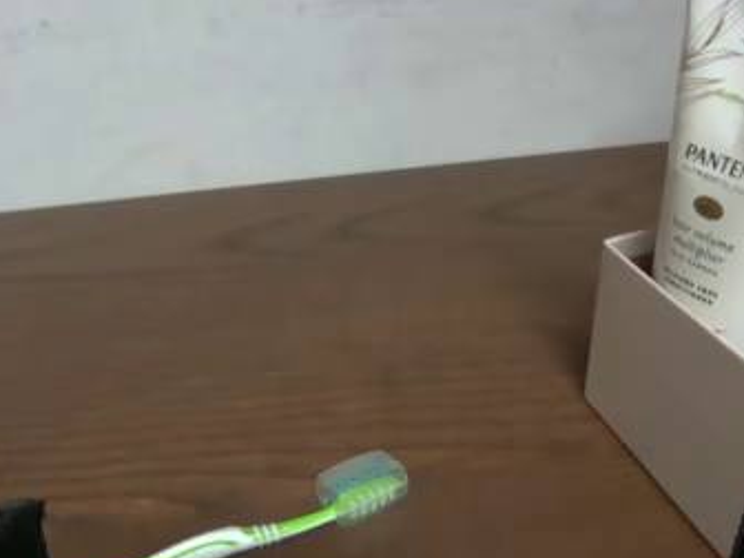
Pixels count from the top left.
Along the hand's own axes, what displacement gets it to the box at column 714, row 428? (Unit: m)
right 0.127 meters, down 0.097 meters and forward 0.146 meters
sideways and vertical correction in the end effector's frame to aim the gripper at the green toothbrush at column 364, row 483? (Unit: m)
left 0.005 meters and down 0.150 meters
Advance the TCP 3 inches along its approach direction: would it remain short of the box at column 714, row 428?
yes
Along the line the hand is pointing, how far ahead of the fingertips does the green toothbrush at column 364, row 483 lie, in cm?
around 17.4 centimeters
